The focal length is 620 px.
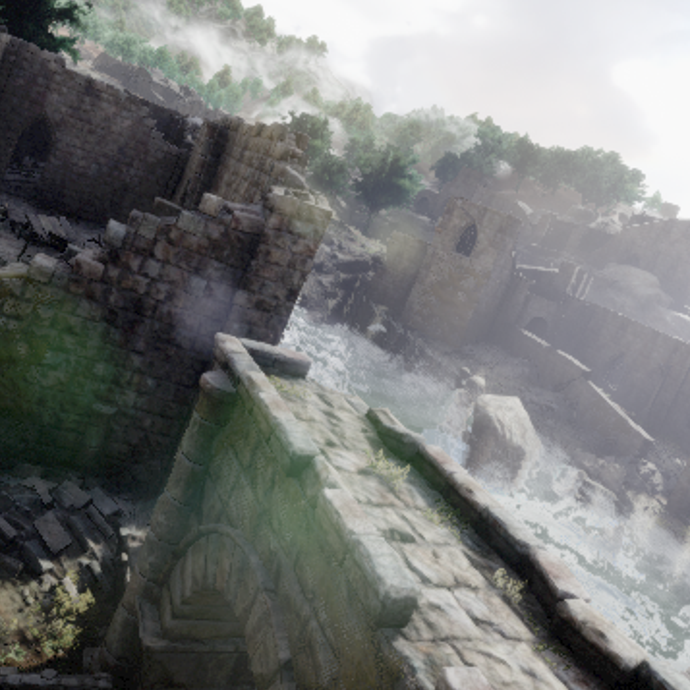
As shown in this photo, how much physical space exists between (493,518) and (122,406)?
9.08m

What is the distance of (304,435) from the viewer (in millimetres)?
7236

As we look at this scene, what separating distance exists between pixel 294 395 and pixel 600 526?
27217 mm

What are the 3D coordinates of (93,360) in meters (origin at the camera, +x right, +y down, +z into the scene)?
(-5.34, 0.28, 12.99)

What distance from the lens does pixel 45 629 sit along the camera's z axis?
10443mm

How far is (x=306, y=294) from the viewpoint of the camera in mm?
52125

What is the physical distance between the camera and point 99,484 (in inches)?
532

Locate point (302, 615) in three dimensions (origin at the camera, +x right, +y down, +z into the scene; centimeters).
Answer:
(-42, 250, 615)

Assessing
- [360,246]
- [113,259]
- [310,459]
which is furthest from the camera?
[360,246]

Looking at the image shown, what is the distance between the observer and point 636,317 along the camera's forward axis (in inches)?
2983

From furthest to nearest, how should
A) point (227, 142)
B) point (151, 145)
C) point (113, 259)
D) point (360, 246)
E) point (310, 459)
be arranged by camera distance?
point (360, 246) → point (151, 145) → point (227, 142) → point (113, 259) → point (310, 459)

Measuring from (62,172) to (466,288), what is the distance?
3165 centimetres

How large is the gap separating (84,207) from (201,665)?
2568 centimetres

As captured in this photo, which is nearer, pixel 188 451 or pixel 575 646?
pixel 575 646

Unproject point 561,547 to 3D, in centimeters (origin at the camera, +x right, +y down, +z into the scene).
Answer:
(990, 912, 3038)

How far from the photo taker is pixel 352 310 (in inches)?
2103

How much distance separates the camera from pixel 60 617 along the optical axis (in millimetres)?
10773

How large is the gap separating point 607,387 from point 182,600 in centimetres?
4963

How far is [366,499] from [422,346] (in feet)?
140

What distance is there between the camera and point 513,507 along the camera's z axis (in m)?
32.5

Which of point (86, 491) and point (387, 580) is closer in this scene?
point (387, 580)

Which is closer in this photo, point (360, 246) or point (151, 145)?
point (151, 145)

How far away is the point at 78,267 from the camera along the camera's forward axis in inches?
479
